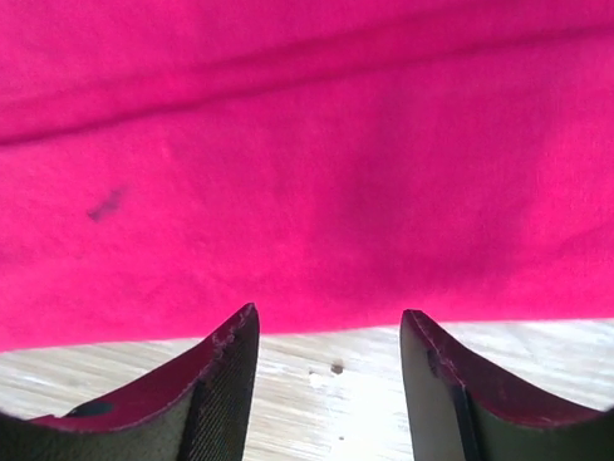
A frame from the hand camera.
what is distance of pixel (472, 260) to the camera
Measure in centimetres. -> roughly 16.2 cm
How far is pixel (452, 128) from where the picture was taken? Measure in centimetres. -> roughly 14.6 cm
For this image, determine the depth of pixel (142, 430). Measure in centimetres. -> roughly 6.2 cm
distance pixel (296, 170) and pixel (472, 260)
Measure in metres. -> roughly 0.066 m
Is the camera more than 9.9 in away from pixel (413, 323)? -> no
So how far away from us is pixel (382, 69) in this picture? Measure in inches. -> roughly 5.7 in
